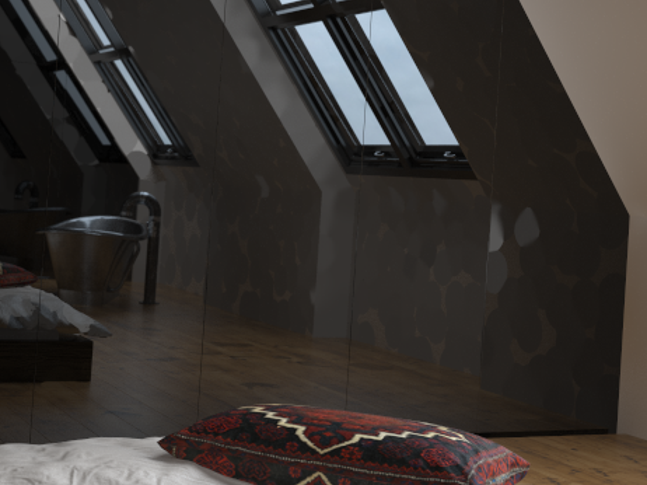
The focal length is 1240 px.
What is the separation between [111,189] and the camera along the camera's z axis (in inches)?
184

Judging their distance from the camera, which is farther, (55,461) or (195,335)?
(195,335)

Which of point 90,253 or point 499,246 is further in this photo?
point 499,246

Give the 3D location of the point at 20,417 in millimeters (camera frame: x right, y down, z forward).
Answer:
(-1114, 638, 4573)

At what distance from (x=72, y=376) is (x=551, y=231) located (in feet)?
7.43

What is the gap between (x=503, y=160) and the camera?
550 centimetres

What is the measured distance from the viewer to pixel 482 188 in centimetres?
546

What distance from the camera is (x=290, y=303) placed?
5058mm

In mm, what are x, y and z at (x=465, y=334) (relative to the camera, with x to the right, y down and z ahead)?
(616, 395, 5471)

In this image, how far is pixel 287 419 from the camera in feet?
9.17

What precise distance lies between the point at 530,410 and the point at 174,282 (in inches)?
71.5

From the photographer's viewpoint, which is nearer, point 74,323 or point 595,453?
point 74,323

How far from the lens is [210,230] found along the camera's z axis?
4875mm

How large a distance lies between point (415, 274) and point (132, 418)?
1359mm

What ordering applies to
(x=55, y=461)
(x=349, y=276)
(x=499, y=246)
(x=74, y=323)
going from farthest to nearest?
(x=499, y=246), (x=349, y=276), (x=74, y=323), (x=55, y=461)

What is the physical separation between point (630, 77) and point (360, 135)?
3.81ft

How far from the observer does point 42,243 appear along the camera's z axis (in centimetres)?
456

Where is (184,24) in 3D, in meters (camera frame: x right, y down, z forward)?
(-0.54, -0.84, 4.76)

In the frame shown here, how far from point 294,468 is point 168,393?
2209mm

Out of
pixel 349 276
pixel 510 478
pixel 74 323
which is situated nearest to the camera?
pixel 510 478

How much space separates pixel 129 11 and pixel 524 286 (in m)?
2.17

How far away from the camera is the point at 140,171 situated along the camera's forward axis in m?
4.72

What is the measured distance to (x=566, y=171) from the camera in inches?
223
